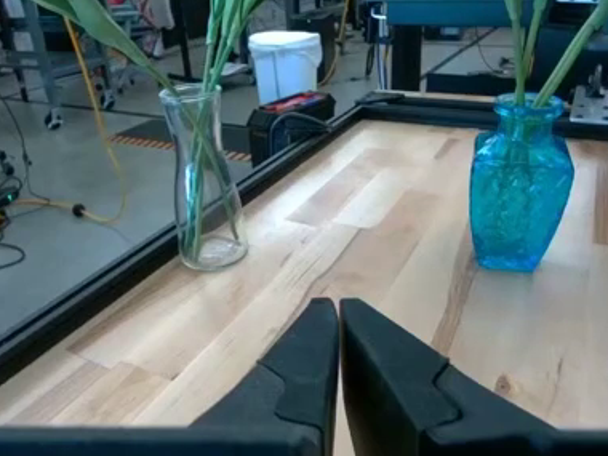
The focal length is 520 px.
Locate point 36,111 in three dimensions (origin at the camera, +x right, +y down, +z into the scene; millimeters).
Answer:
(-2125, -925, 4024)

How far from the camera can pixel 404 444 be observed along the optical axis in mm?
64

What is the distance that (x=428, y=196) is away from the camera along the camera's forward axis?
1.740ft

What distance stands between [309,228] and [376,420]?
1.331ft

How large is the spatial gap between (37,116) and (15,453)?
453.3 centimetres

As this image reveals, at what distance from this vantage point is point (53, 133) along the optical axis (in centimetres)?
365.8

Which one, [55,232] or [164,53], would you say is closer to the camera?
[55,232]

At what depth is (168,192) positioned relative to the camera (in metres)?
2.651

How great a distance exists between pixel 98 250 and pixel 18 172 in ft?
4.142

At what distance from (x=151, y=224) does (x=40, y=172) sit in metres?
1.151

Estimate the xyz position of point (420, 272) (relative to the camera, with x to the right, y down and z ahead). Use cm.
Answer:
(9.0, 3.5, 40.7)

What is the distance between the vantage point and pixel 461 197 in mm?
523

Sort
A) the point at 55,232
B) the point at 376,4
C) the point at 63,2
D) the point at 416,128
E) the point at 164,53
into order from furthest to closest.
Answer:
the point at 164,53 > the point at 55,232 > the point at 376,4 > the point at 416,128 > the point at 63,2

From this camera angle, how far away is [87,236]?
89.82 inches

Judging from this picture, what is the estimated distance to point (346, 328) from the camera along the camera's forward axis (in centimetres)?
9.1

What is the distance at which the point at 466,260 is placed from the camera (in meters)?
0.421

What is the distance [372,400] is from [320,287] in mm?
317

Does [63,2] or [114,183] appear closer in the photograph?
[63,2]

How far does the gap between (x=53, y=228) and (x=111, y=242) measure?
37.6cm

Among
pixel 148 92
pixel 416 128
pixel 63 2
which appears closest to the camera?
pixel 63 2

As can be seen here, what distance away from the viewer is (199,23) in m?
5.044

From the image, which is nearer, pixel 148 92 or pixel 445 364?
pixel 445 364

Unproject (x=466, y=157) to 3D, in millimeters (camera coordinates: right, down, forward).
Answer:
(193, -84, 620)
